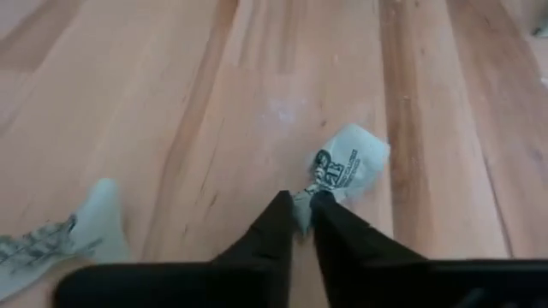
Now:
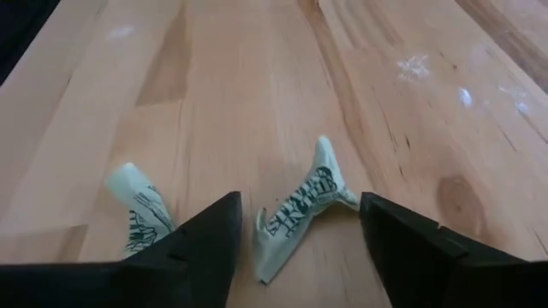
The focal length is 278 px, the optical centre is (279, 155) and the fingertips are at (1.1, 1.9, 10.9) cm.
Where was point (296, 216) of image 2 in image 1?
[22, 257]
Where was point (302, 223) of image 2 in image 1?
[37, 265]
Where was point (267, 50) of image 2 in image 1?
[151, 41]
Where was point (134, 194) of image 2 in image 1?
out of view
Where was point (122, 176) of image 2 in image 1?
out of view
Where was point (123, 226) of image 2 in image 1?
out of view
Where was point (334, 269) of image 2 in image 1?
out of view
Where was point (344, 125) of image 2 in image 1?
[167, 154]
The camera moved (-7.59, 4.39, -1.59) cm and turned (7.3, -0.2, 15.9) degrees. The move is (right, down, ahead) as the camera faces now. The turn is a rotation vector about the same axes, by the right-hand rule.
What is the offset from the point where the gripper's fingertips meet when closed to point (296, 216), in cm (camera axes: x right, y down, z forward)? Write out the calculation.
Same point in image 1: (22, 257)
Lens distortion: small
Corrected for the turn = (22, 257) rotated by (-7.3, 0.2, -15.9) degrees = (50, 372)
Disparity in x = 50 - 296 = -246 px
Pixels from centre = 50 - 279 = -229 px
Depth = (focal length * move right - pixels from centre * move ahead) / disparity = (278 * (-7.59) - (-229) * (-1.59)) / (-246) = (-2110.02 - 364.11) / (-246) = -2474.13 / (-246) = 10.1 cm
Right of the camera = (x - centre x) * depth / focal length = (296 - 279) * 10.1 / 278 = 0.6 cm
Down from the camera = (y - centre y) * depth / focal length = (216 - 155) * 10.1 / 278 = 2.2 cm
From the fingertips = (right, down, depth) - fingertips = (0.6, 2.2, 10.1) - (1.1, 1.9, 10.9) = (-0.5, 0.3, -0.8) cm
Would the fingertips close on that exact spot? yes
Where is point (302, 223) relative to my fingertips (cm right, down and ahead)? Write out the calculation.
Same point in image 1: (37, 265)
Lens distortion: small
Corrected for the turn = (37, 265) rotated by (-7.3, 0.2, -15.9) degrees = (67, 376)
Disparity in x = 67 - 302 = -235 px
Pixels from centre = 67 - 279 = -212 px
Depth = (focal length * move right - pixels from centre * move ahead) / disparity = (278 * (-7.59) - (-212) * (-1.59)) / (-235) = (-2110.02 - 337.08) / (-235) = -2447.1 / (-235) = 10.4 cm
Right of the camera = (x - centre x) * depth / focal length = (302 - 279) * 10.4 / 278 = 0.9 cm
Down from the camera = (y - centre y) * depth / focal length = (223 - 155) * 10.4 / 278 = 2.5 cm
From the fingertips = (right, down, depth) - fingertips = (0.9, 2.5, 10.4) - (1.1, 1.9, 10.9) = (-0.2, 0.6, -0.5) cm
Would the fingertips close on that exact spot? yes
